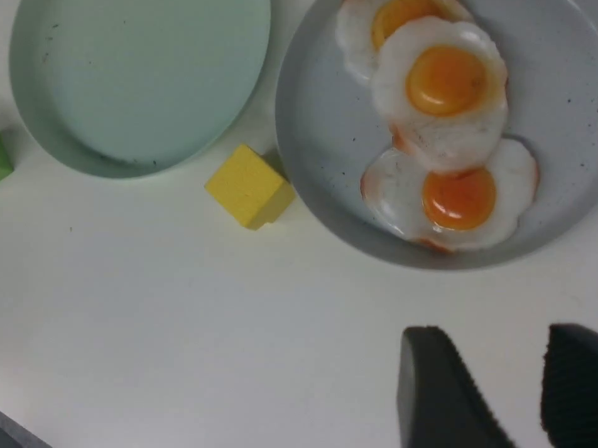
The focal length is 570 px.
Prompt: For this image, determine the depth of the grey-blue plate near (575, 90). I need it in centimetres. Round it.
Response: About 30 cm.

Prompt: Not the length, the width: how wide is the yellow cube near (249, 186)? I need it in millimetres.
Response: About 46 mm.

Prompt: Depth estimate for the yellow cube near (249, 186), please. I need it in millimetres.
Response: About 317 mm.

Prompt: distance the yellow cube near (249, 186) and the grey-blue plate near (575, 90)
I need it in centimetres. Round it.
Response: About 18 cm.

